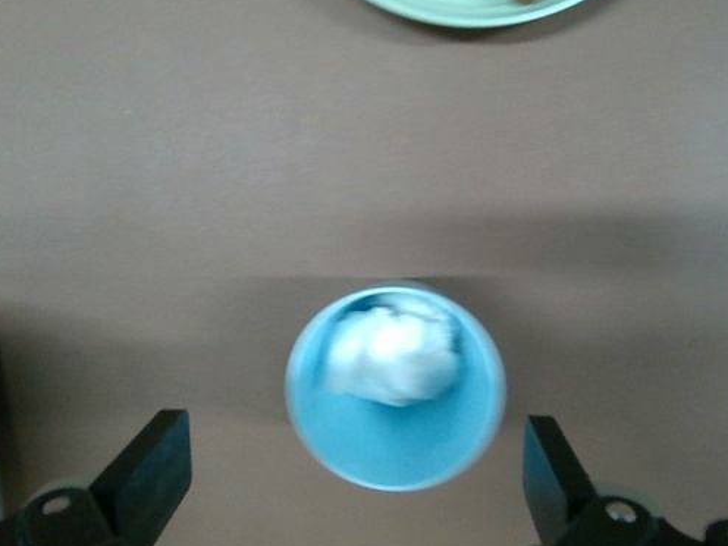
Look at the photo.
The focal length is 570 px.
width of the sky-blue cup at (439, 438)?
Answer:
Approximately 8.5 centimeters
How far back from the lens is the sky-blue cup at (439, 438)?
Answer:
Approximately 23.2 centimeters
